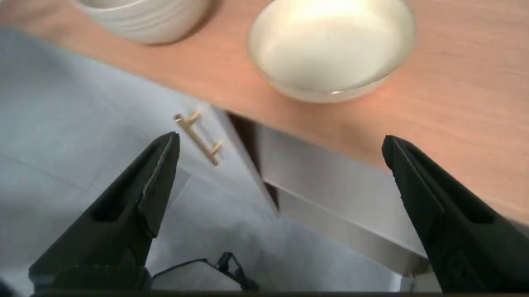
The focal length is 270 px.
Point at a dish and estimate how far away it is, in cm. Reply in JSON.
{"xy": [331, 41], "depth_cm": 26.2}
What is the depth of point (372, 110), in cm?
21.8
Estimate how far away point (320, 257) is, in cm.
83.9
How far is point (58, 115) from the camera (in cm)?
61.2
